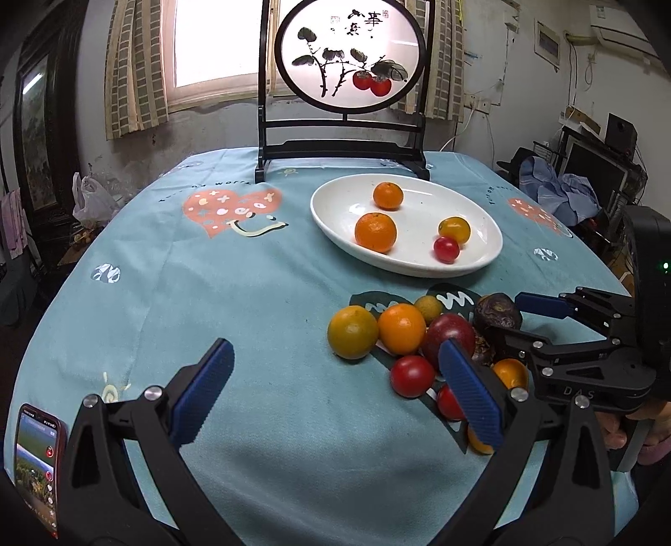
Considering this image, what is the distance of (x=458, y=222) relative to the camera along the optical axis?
282 millimetres

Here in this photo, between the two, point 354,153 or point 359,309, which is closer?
point 359,309

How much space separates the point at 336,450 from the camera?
13.0 centimetres

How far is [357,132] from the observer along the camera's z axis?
1.05 m

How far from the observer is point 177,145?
36.84 inches

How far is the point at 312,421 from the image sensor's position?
0.14m

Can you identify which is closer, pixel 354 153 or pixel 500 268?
pixel 500 268

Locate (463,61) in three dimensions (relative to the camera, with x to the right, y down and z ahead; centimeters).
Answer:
(54.4, -86.9, 73.5)

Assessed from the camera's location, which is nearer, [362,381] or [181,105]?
[362,381]

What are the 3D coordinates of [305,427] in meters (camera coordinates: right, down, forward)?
(-0.019, 0.103, 0.141)

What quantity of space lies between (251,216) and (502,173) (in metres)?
1.44

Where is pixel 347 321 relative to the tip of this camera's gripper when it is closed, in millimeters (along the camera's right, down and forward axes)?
(9, 3, 44)

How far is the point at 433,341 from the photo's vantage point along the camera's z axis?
0.16 meters

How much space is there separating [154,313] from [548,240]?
57.1cm

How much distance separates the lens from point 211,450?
0.12m

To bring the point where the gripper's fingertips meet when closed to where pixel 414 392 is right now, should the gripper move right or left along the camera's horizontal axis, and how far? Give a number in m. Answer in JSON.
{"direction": "right", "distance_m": 0.053}

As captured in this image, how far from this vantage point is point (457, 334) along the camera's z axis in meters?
0.15

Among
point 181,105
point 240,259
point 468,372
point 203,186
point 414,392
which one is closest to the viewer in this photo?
point 468,372

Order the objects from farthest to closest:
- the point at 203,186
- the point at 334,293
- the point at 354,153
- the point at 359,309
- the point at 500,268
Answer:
1. the point at 354,153
2. the point at 203,186
3. the point at 500,268
4. the point at 334,293
5. the point at 359,309

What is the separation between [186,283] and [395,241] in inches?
8.87

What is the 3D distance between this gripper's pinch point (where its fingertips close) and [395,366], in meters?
0.06

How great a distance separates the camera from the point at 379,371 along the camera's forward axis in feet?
0.59

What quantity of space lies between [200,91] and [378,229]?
1.17 meters

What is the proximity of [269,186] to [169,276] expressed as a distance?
0.23 m

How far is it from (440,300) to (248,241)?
22.1 centimetres

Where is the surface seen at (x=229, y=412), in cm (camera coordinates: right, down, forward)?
(-7.1, 9.8, 14.2)

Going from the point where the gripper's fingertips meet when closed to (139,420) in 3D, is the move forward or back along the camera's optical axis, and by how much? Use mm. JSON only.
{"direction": "back", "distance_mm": 82}
